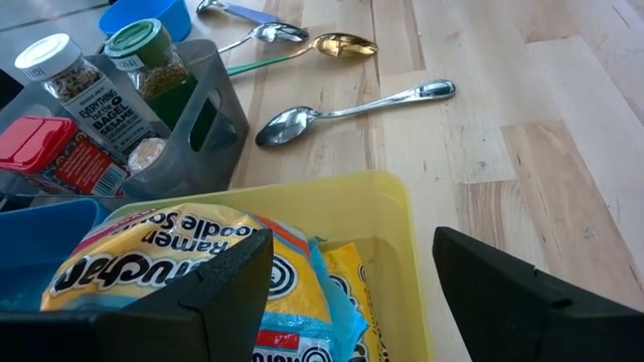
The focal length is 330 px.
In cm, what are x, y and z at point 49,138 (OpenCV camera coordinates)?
(-19.8, -3.3, 23.3)

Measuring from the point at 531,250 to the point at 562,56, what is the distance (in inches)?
7.19

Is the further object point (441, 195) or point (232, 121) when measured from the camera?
point (232, 121)

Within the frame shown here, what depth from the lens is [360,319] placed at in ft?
0.393

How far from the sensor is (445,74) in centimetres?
29.2

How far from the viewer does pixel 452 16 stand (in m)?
0.335

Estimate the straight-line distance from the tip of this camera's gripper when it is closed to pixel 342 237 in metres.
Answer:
0.112

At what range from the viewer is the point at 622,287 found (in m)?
0.175

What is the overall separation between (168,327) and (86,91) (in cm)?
27.7

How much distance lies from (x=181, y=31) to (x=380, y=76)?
0.983ft

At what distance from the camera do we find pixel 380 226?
0.693 ft

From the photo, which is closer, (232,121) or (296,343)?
(296,343)

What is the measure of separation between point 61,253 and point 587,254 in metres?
0.378

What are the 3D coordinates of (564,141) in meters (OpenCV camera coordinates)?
(0.170, -0.031, 0.230)

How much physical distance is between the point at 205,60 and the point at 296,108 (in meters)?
0.085

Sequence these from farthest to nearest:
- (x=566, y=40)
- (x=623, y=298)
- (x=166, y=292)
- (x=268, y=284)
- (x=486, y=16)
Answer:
(x=486, y=16) > (x=566, y=40) > (x=623, y=298) > (x=268, y=284) > (x=166, y=292)

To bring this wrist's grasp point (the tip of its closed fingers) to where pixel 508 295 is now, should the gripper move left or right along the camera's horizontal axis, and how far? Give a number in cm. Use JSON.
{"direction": "right", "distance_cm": 2.9}

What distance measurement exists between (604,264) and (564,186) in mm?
53

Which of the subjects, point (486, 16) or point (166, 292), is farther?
point (486, 16)

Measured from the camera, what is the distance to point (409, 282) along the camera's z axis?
0.196m

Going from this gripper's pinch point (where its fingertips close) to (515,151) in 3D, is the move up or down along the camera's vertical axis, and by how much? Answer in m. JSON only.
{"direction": "up", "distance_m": 0.043}

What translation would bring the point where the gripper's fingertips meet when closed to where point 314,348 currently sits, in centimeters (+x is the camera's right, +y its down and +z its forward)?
(-1.4, 3.8, 0.3)

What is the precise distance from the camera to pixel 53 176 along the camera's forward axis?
23.4 cm

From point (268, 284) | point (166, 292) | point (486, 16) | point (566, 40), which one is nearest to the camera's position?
point (166, 292)

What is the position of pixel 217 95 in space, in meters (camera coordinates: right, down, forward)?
(-0.086, -0.072, 0.263)

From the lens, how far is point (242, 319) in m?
0.076

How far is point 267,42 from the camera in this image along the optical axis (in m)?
0.388
